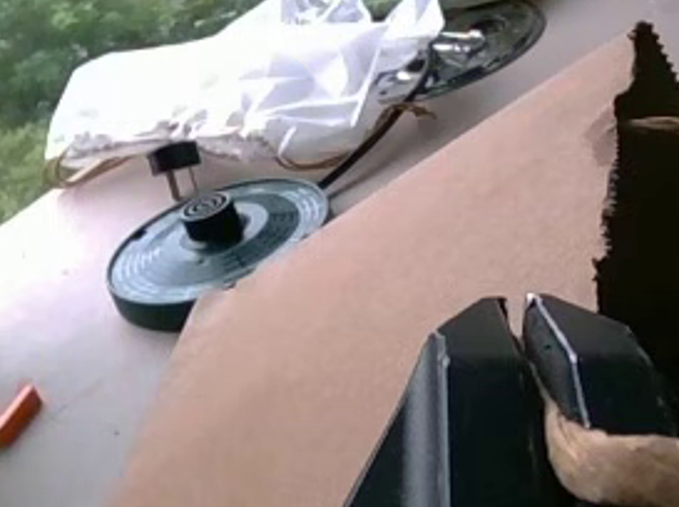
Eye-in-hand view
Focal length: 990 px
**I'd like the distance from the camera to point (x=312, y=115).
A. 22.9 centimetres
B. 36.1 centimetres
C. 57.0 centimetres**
C.

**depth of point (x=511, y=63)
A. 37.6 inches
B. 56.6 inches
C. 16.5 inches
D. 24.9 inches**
D.

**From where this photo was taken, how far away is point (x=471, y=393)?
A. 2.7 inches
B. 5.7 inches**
A.

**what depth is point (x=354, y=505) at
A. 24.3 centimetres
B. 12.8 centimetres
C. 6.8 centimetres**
C.

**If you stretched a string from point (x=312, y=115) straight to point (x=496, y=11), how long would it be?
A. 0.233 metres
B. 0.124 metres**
A.

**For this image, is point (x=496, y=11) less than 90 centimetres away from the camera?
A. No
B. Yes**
B.

